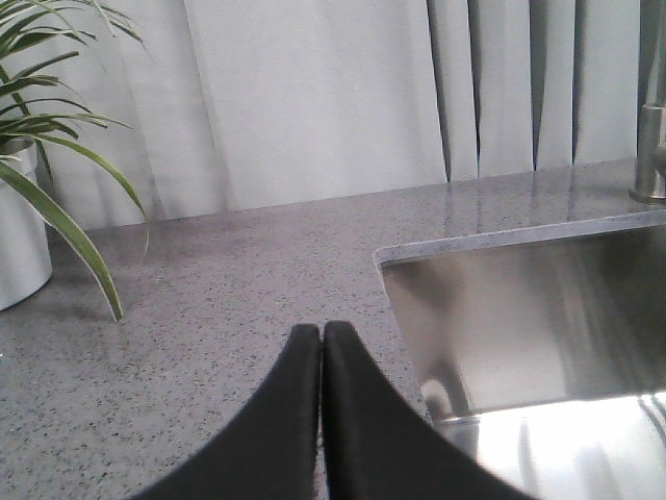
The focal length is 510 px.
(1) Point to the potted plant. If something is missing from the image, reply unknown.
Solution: (31, 136)
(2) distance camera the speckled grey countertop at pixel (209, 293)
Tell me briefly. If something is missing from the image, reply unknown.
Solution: Estimated at 0.502 metres.
